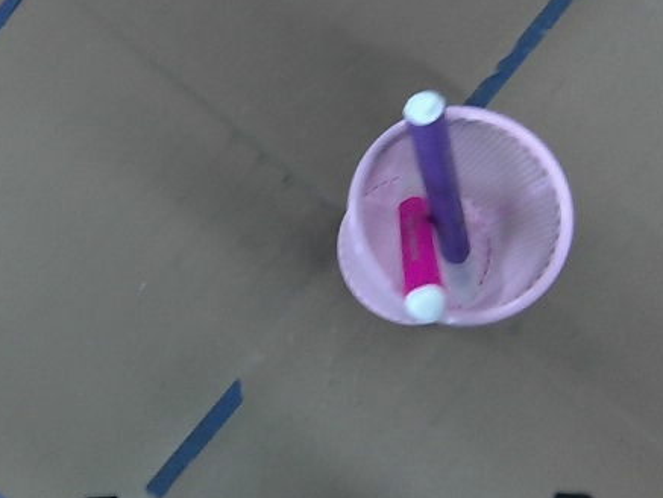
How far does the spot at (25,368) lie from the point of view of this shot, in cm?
Estimated at 36cm.
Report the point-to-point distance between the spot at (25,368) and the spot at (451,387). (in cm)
Looks like 22cm.
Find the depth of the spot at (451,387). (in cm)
37cm, roughly.
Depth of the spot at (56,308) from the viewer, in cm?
36cm, roughly.
